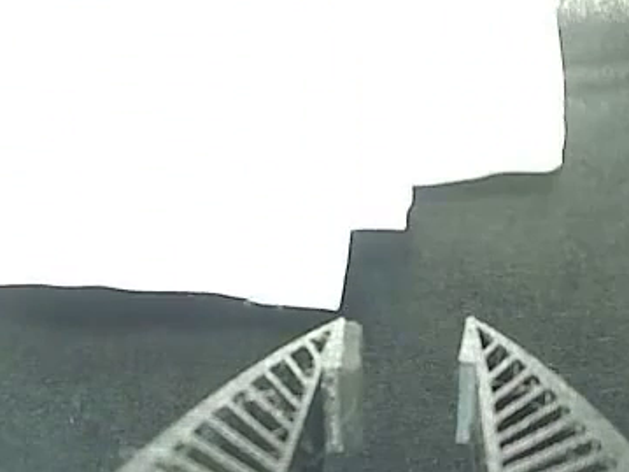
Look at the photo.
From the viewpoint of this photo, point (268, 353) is 8.2 inches away.
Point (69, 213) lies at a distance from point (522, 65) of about 4.6 inches.
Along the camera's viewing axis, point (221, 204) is 7.9 inches out.
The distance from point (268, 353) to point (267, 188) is 1.7 inches.
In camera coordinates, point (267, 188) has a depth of 7.7 inches.
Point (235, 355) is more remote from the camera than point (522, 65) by 1.1 inches.
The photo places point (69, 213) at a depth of 8.1 inches.
